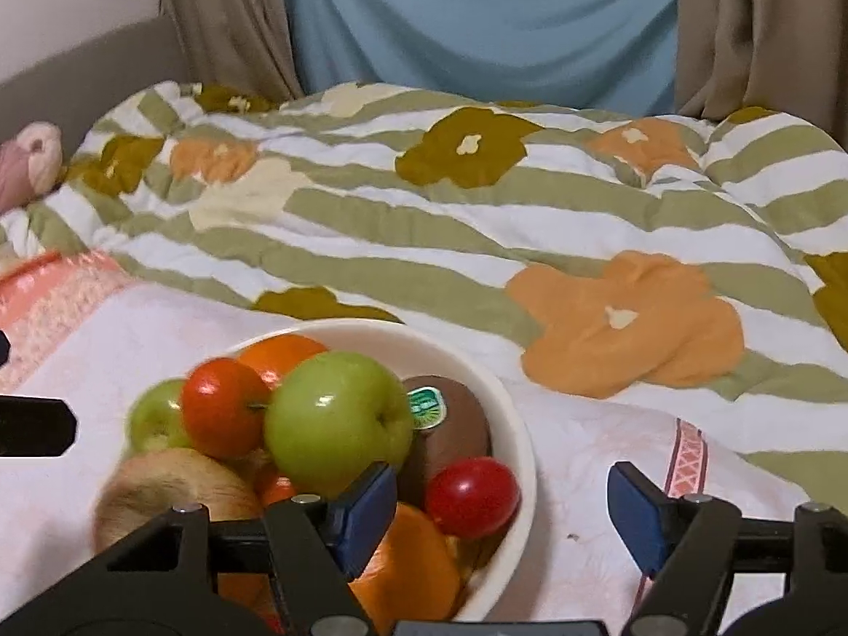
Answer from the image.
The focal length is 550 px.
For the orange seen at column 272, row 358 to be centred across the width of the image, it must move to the right.
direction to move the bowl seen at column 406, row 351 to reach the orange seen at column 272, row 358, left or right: left
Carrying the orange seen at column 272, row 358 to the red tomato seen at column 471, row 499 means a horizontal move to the right in the frame.
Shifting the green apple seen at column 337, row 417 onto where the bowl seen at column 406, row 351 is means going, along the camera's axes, 8 mm right, 21 mm up and 97 mm forward.
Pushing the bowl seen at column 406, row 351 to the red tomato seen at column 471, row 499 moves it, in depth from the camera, closer
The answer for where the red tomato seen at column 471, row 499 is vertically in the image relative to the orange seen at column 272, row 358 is down.
